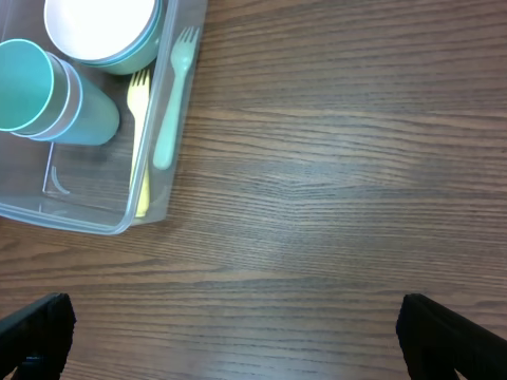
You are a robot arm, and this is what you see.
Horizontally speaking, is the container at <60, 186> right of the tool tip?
Nope
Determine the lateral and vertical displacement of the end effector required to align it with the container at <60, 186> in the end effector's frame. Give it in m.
Left 0.199 metres and down 0.091 metres
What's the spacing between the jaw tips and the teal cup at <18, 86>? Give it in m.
0.313 metres
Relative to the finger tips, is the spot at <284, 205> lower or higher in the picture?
Higher
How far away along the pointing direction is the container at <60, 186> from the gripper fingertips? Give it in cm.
28.8 centimetres
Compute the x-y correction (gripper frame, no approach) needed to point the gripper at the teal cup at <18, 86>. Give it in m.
Left 0.193 metres and up 0.028 metres
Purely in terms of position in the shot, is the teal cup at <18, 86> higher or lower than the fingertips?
Higher
